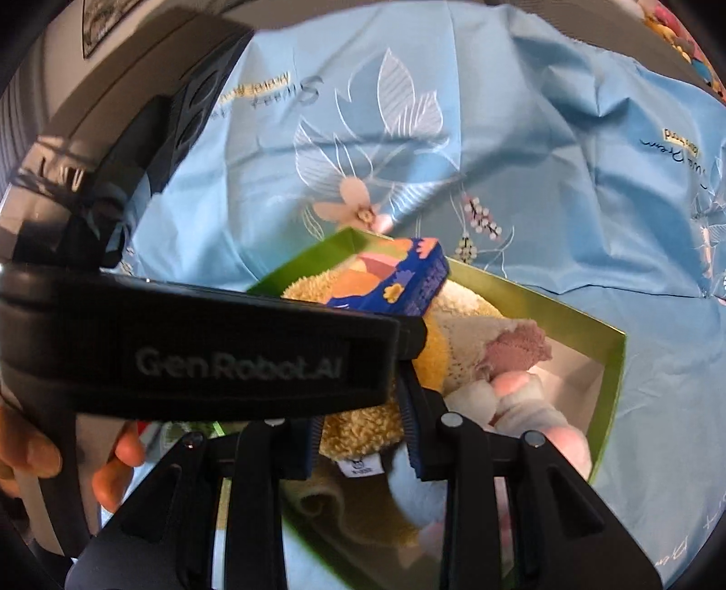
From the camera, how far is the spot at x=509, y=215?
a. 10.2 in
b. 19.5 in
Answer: a. 10.2 in
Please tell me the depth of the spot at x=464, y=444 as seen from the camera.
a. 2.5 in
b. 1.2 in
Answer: a. 2.5 in
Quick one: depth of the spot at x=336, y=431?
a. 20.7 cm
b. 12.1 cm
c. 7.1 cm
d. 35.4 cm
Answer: b. 12.1 cm
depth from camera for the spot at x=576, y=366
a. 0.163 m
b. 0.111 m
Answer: a. 0.163 m
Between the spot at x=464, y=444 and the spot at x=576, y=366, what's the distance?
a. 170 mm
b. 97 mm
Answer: a. 170 mm
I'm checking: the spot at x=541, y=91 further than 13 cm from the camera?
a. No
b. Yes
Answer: b. Yes
